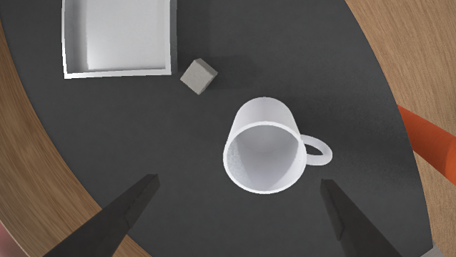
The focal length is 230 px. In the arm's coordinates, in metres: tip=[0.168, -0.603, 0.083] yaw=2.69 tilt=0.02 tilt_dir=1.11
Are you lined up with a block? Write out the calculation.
Block: at (199, 76)
Spot straight below the gripper: (249, 112)
Error right in the picture ≈ -0.052 m
Error up in the picture ≈ 0.048 m
Picture right, in the arm's axes = (cos(yaw), sin(yaw)) = (cos(2.69), sin(2.69)) = (-0.900, 0.436)
Picture up, in the arm's axes = (-sin(yaw), cos(yaw)) = (-0.436, -0.900)
Move = error right × picture right + error up × picture up = -0.052 × (-0.900, 0.436) + 0.048 × (-0.436, -0.900) = (0.026, -0.066) m
New position = tip + move = (0.168, -0.603) + (0.026, -0.066) = (0.194, -0.669) m
Distance to move = √(0.026² + (-0.066)²) = 0.071 m
Lined up (within 0.02 m)? 0.071 ≥ 0.02, so no
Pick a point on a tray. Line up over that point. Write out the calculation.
Tray: at (121, 19)
Spot straight below the gripper: (249, 112)
Error right in the picture ≈ -0.165 m
Error up in the picture ≈ 0.121 m
Picture right, in the arm's axes = (cos(yaw), sin(yaw)) = (cos(2.69), sin(2.69)) = (-0.900, 0.436)
Picture up, in the arm's axes = (-sin(yaw), cos(yaw)) = (-0.436, -0.900)
Move = error right × picture right + error up × picture up = -0.165 × (-0.900, 0.436) + 0.121 × (-0.436, -0.900) = (0.096, -0.181) m
New position = tip + move = (0.168, -0.603) + (0.096, -0.181) = (0.264, -0.784) m
Distance to move = √(0.096² + (-0.181)²) = 0.205 m
Lined up before the move (within 0.02 m)? 0.205 ≥ 0.02, so no
